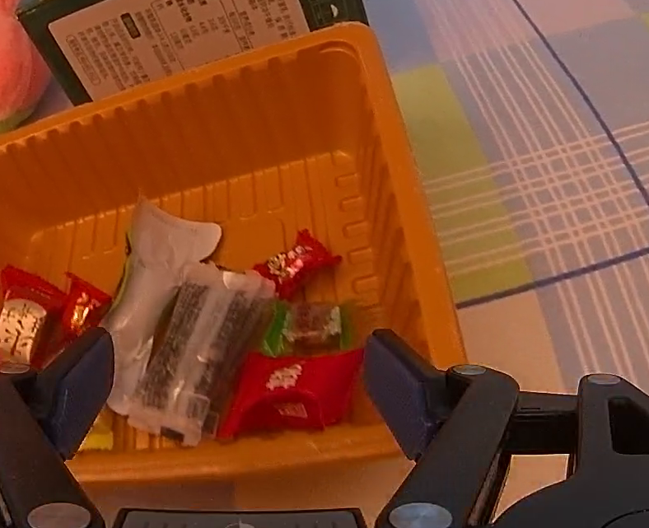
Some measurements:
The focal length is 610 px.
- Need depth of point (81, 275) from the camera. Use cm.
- 34.2 cm.
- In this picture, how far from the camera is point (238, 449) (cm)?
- 20.3 cm.
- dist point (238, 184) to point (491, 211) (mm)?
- 142 mm.
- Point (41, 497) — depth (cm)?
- 6.1 cm.
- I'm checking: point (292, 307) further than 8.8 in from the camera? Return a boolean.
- True
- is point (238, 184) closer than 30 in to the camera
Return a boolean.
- True
